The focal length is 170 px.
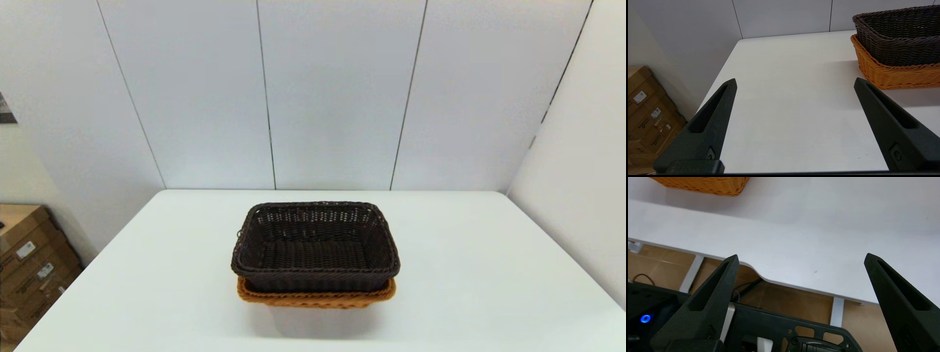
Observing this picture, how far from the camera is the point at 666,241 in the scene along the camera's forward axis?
0.37 metres

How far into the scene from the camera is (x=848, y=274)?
0.30m

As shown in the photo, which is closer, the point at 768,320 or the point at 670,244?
the point at 768,320

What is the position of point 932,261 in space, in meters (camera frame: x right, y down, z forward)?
(0.280, -0.007, 0.305)

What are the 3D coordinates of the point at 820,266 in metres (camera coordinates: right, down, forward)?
(0.070, 0.004, 0.317)

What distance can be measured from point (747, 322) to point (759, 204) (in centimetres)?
27.2

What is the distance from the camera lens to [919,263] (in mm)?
306

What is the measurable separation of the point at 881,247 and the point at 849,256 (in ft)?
0.22

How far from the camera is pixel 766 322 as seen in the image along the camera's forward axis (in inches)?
10.72

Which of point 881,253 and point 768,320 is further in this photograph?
point 881,253

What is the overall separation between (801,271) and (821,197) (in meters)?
0.20

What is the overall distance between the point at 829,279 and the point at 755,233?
0.604ft

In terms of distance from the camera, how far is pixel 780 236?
1.162 feet

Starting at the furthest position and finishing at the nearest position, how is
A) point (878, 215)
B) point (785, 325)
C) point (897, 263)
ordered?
point (878, 215), point (897, 263), point (785, 325)

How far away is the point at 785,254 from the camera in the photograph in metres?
0.33

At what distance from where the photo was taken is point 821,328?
0.859ft

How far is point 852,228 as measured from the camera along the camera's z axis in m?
0.35

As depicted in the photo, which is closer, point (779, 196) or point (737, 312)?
point (737, 312)

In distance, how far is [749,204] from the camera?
0.40 metres

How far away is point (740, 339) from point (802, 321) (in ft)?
0.34

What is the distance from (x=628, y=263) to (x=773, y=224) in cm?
108.3

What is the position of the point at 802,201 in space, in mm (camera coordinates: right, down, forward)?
(43, -151, 396)

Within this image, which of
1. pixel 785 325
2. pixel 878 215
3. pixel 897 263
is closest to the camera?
pixel 785 325
